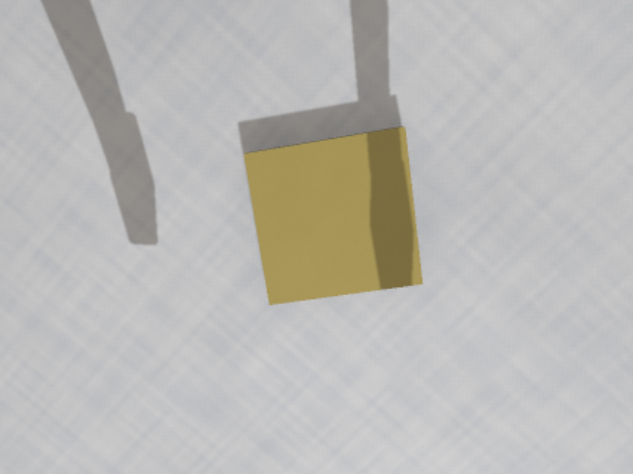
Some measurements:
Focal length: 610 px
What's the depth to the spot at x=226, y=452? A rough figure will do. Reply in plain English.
The camera is 201 mm from the spot at x=226, y=452.
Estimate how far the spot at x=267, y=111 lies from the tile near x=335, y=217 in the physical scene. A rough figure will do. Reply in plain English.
Around 37 mm.
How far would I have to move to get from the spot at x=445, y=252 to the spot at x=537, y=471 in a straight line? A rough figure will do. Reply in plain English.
Just about 80 mm.
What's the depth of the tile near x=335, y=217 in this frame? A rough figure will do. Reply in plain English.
Its depth is about 180 mm.
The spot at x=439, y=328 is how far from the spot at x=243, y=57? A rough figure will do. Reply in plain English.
roughly 101 mm
